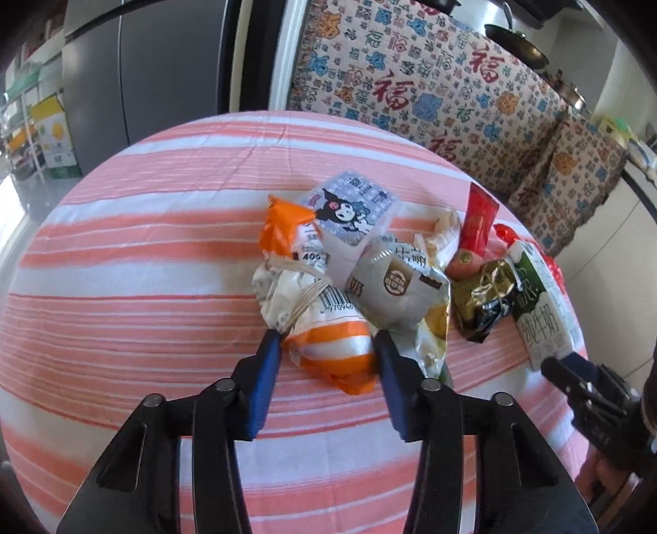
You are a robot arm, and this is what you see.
The cartoon lid is how far from the camera? Answer: 0.17 m
the dark gold foil wrapper or the spot at (502, 221) nearer to camera Answer: the dark gold foil wrapper
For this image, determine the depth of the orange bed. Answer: I can't see the orange bed here.
Find an orange-and-white wrapper and give the pixel. Answer: (328, 353)
Would you say the spot at (317, 52) or the red stick packet is farther from the camera? Answer: the spot at (317, 52)
